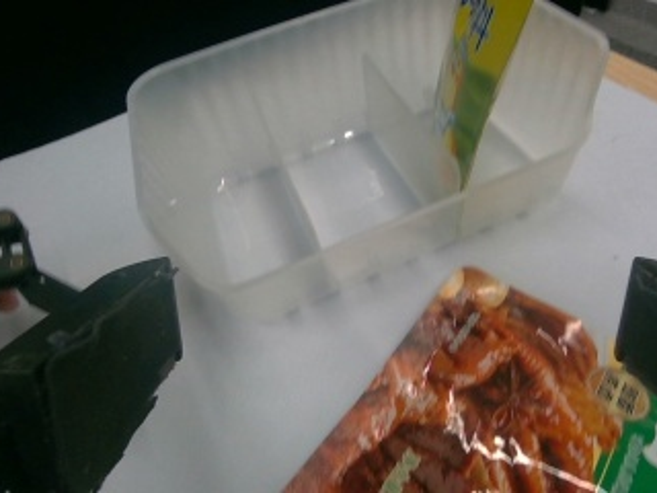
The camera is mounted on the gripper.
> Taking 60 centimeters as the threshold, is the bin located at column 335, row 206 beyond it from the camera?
No
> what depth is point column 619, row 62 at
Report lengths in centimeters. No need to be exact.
Approximately 37 centimeters
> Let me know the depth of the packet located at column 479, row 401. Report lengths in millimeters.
Approximately 195 millimeters
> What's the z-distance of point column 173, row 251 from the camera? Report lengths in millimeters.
Approximately 205 millimeters
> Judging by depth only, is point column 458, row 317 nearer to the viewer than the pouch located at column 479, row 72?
No
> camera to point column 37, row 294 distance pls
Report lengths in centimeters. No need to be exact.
Approximately 21 centimeters
